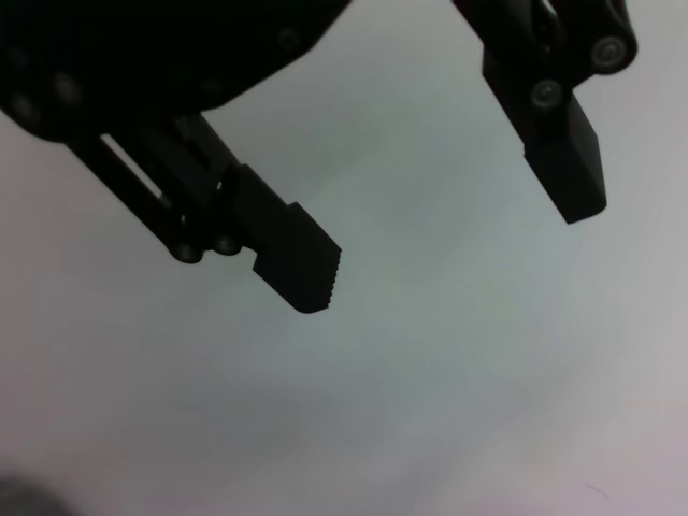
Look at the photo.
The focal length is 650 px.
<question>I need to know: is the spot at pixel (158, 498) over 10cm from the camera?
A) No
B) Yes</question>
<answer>B</answer>
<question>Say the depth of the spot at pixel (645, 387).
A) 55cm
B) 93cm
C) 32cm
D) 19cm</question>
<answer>D</answer>
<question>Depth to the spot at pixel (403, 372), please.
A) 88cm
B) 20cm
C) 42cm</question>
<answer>B</answer>
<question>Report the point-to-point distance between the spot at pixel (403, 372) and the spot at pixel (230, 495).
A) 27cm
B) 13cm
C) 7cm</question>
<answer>C</answer>
